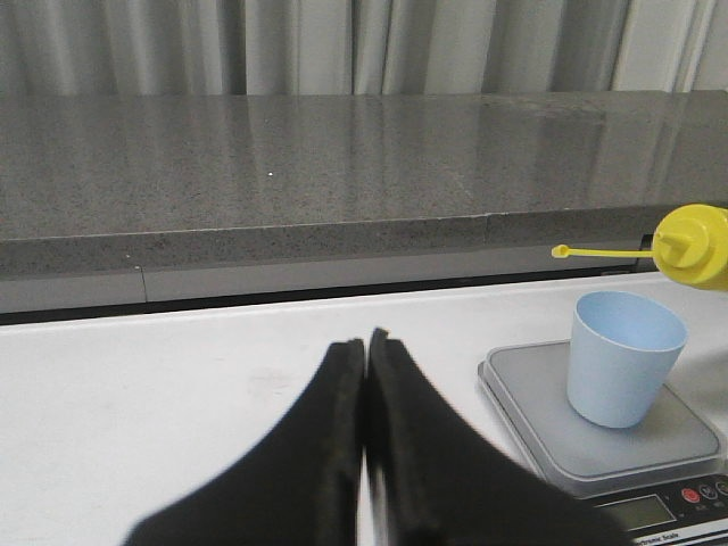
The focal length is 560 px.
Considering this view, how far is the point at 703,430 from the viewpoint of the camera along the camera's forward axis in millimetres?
424

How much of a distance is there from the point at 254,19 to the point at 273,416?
82.9 cm

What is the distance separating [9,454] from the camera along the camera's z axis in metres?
0.424

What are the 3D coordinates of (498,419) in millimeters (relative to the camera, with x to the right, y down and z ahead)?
(113, 145, 473)

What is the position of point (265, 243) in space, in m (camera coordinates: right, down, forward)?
(-0.104, -0.004, 0.582)

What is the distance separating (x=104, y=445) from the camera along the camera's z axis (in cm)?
43.6

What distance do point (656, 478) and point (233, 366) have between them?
35.5 centimetres

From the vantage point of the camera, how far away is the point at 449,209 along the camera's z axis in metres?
0.626

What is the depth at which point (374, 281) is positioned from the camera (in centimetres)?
63.9

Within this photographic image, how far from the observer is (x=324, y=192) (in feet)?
2.162

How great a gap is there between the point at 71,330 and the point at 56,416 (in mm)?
123

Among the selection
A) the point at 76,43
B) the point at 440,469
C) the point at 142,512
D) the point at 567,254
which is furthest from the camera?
the point at 76,43

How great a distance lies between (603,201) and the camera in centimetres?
66.2

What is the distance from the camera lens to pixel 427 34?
1.164 metres

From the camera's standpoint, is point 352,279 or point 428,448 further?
point 352,279

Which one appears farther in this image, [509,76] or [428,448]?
[509,76]

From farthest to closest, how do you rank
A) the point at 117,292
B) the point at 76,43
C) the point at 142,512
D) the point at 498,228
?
1. the point at 76,43
2. the point at 498,228
3. the point at 117,292
4. the point at 142,512

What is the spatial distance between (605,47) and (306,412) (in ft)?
4.370

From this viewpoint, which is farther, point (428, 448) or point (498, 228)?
point (498, 228)

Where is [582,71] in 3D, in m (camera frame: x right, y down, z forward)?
(0.484, -0.392, 1.247)

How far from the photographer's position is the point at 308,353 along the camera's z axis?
54.3 centimetres

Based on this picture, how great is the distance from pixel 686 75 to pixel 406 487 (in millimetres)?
1439

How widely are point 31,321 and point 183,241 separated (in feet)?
0.589
